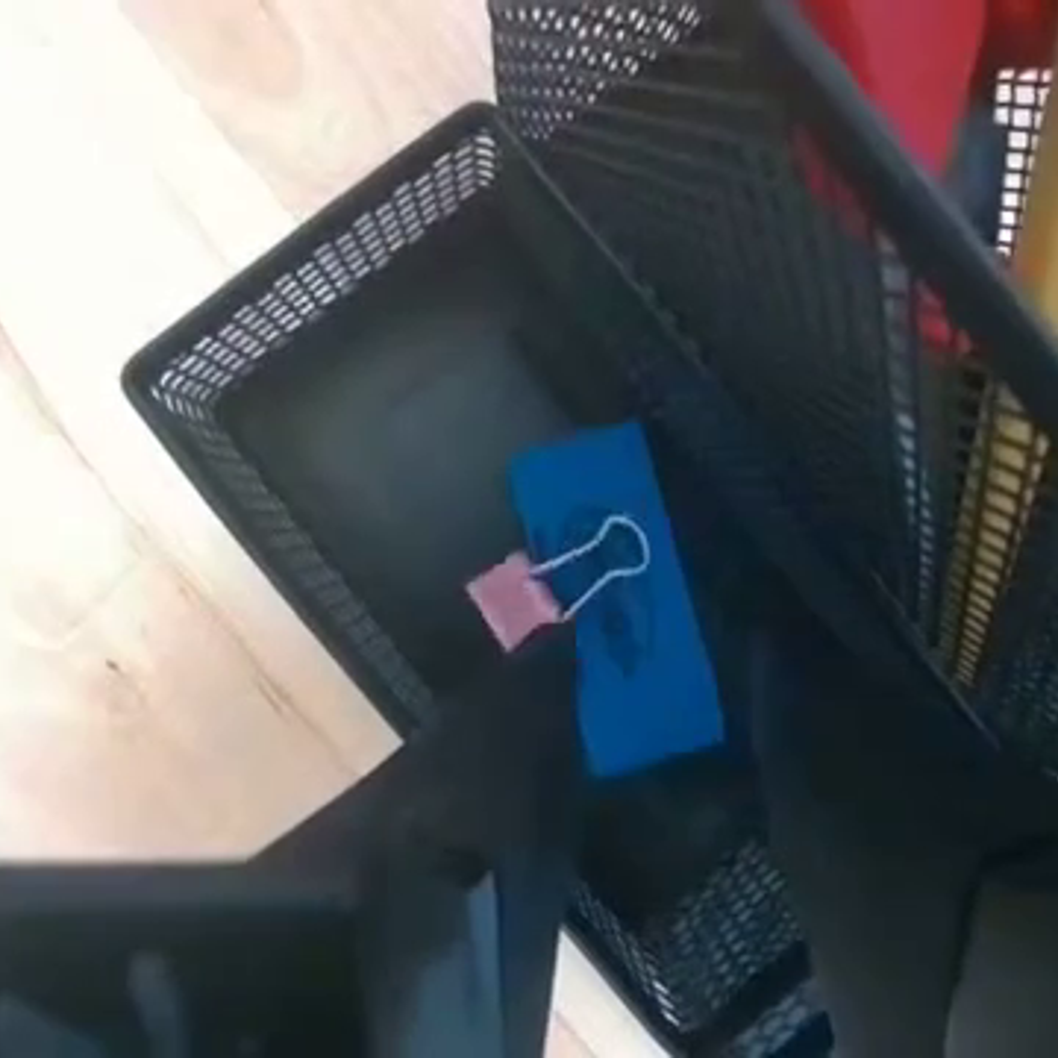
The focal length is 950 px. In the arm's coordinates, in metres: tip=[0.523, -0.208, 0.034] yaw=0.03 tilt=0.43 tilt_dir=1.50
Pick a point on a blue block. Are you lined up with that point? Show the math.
Blue block: pixel (624, 601)
Going straight down, the gripper lands at: (640, 674)
Error right in the image: about -0.003 m
Error up in the image: about 0.011 m
Image right, in the arm's axes = (cos(yaw), sin(yaw)) = (cos(0.03), sin(0.03)) = (1.000, 0.030)
Image up, in the arm's axes = (-sin(yaw), cos(yaw)) = (-0.030, 1.000)
Move = error right * image right + error up * image up = -0.003 * (1.000, 0.030) + 0.011 * (-0.030, 1.000) = (-0.003, 0.011) m
Goal = tip + move = (0.523, -0.208) + (-0.003, 0.011) = (0.520, -0.197) m
Distance to move = sqrt((-0.003)^2 + 0.011^2) = 0.011 m
Lined up (within 0.02 m)? 0.011 < 0.02, so yes
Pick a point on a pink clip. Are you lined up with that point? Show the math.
Pink clip: pixel (512, 601)
Going straight down, the gripper lands at: (640, 674)
Error right in the image: about -0.019 m
Error up in the image: about 0.011 m
Image right, in the arm's axes = (cos(yaw), sin(yaw)) = (cos(0.03), sin(0.03)) = (1.000, 0.030)
Image up, in the arm's axes = (-sin(yaw), cos(yaw)) = (-0.030, 1.000)
Move = error right * image right + error up * image up = -0.019 * (1.000, 0.030) + 0.011 * (-0.030, 1.000) = (-0.019, 0.010) m
Goal = tip + move = (0.523, -0.208) + (-0.019, 0.010) = (0.504, -0.198) m
Distance to move = sqrt((-0.019)^2 + 0.010^2) = 0.021 m
Lined up (within 0.02 m)? 0.021 >= 0.02, so no
